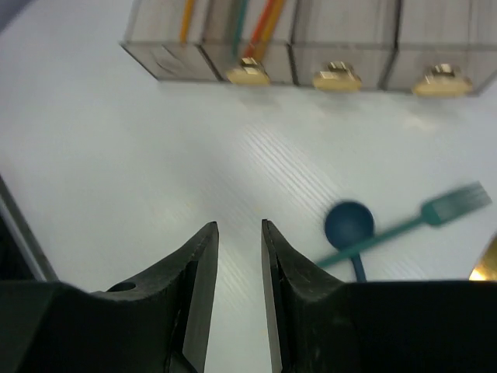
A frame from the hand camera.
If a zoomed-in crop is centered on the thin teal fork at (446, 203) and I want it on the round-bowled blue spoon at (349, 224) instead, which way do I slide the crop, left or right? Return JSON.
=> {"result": "left"}
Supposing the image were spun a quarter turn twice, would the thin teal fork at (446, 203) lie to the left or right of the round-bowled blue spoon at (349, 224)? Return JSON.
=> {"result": "left"}
